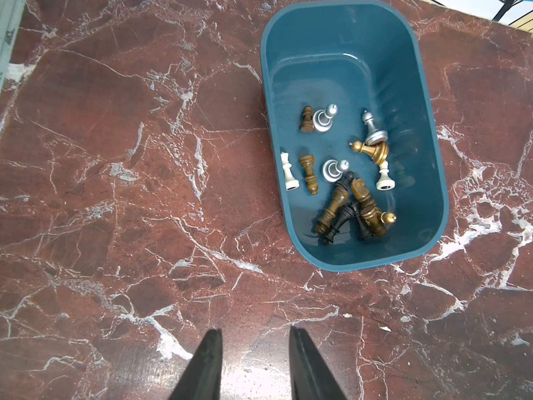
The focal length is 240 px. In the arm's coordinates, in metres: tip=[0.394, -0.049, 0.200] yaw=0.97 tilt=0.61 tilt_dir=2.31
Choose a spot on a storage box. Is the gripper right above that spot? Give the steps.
Storage box: pixel (340, 58)
Spot straight below the gripper: (229, 269)
Gap right in the image ≈ 0.134 m
Gap up in the image ≈ 0.240 m
Image right, in the arm's axes = (cos(yaw), sin(yaw)) = (cos(0.97), sin(0.97)) = (0.565, 0.825)
Image up, in the arm's axes = (-sin(yaw), cos(yaw)) = (-0.825, 0.565)
Move = gap right * image right + gap up * image up = 0.134 * (0.565, 0.825) + 0.240 * (-0.825, 0.565) = (-0.122, 0.246) m
Goal = tip + move = (0.394, -0.049) + (-0.122, 0.246) = (0.272, 0.197) m
Length of the move = sqrt((-0.122)^2 + 0.246^2) = 0.275 m
Lined up (within 0.02 m)? 0.275 >= 0.02, so no
